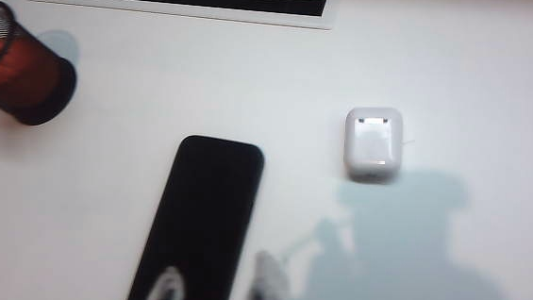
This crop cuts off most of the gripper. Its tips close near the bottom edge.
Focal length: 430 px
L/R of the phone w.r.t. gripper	left
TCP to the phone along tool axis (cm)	20.6
